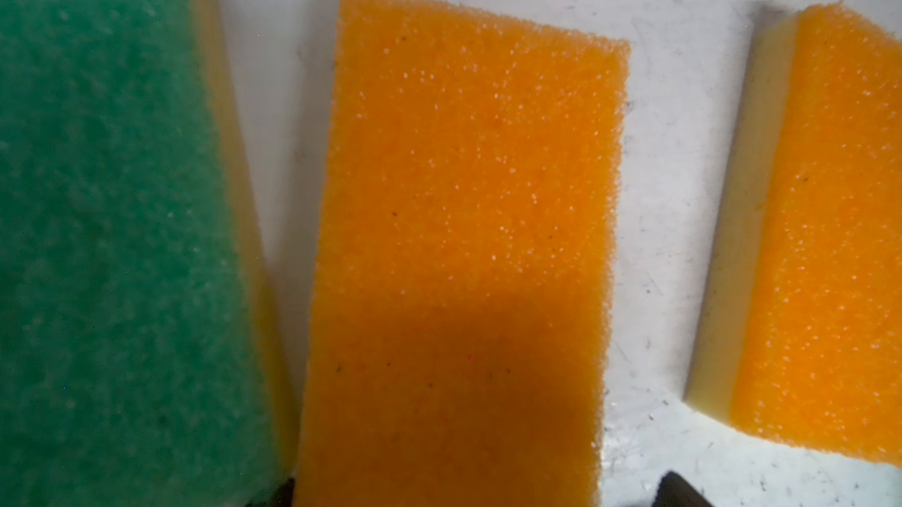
(1) After a horizontal flip of the picture, would the dark green sponge seen at (91, 416) sit further to the left or right than the orange sponge seen at (451, 436)?
Solution: right
(2) Which of the dark green sponge seen at (91, 416) or the orange sponge seen at (451, 436) does not have the other one to its right, from the camera's view?
Solution: the orange sponge
